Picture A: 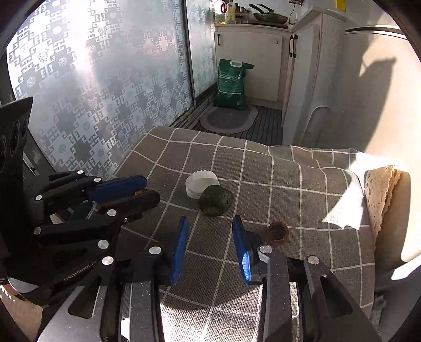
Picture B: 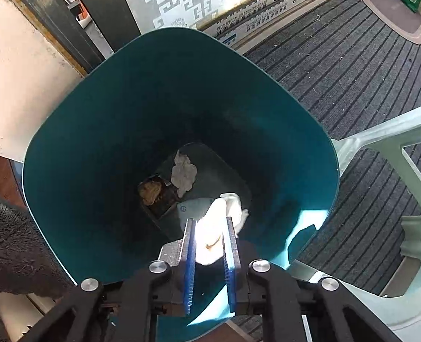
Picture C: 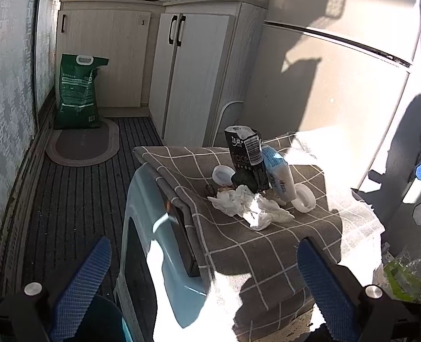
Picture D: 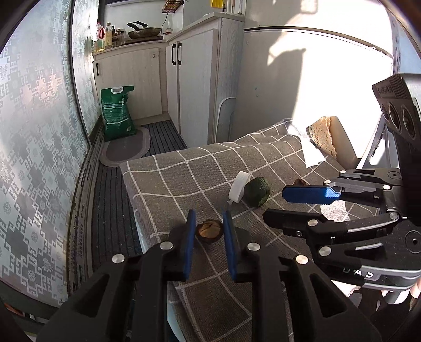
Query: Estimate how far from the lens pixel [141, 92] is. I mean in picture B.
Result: About 23.5 centimetres
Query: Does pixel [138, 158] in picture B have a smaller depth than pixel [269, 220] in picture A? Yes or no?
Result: No
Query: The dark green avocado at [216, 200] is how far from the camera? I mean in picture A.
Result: About 13.3 centimetres
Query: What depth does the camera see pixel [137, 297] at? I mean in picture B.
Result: About 6.0 centimetres
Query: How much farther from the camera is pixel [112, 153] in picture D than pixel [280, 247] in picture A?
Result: 84.1 centimetres
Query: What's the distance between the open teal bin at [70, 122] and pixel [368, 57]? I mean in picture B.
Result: About 71.9 centimetres
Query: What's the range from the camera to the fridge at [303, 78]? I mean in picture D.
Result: About 23.4 centimetres
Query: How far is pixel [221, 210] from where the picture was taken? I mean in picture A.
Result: About 13.5 centimetres
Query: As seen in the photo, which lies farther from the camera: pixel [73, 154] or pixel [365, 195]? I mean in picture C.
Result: Pixel [73, 154]
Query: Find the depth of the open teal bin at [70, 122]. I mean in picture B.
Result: About 18.6 centimetres
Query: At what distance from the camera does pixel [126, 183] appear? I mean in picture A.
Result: About 13.4 centimetres
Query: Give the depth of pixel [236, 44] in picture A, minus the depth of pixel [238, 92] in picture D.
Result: 45.6 centimetres
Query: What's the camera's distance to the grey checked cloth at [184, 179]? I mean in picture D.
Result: About 17.2 centimetres
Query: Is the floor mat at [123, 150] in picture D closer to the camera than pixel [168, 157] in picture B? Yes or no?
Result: No
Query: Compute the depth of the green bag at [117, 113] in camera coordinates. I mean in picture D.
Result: About 101.9 centimetres
